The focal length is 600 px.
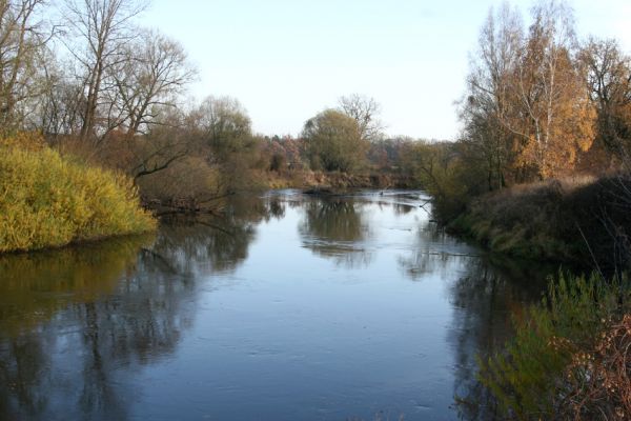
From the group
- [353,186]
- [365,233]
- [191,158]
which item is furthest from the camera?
[353,186]

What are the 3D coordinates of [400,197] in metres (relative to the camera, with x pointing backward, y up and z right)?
(-51.44, 1.12, 7.24)

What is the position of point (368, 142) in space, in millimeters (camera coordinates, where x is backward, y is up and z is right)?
(-72000, 8125, 6361)

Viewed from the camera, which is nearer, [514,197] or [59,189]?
[59,189]

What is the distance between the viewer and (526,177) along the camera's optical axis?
90.6 feet

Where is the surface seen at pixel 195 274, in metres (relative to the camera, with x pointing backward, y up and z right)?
(-15.80, -1.67, -3.17)

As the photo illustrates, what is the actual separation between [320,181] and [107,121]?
3727 cm

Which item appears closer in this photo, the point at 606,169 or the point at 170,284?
the point at 170,284

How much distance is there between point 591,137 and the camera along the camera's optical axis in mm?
25688

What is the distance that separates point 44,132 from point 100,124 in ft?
11.8

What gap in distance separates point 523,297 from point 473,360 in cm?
537

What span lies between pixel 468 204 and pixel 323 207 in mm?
12818

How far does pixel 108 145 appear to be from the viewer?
93.7 ft

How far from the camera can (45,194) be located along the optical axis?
18000mm

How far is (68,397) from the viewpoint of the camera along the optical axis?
752cm

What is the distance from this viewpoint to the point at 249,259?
61.0 ft

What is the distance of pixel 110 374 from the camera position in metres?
8.34

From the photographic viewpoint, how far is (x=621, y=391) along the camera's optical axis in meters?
3.93

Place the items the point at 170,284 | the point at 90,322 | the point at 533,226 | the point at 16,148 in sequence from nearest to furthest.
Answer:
the point at 90,322 → the point at 170,284 → the point at 16,148 → the point at 533,226

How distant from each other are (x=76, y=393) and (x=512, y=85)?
2407cm

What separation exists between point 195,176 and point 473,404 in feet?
84.0

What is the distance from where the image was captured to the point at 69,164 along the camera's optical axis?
19.7 m

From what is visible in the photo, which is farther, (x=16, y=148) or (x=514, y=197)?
(x=514, y=197)
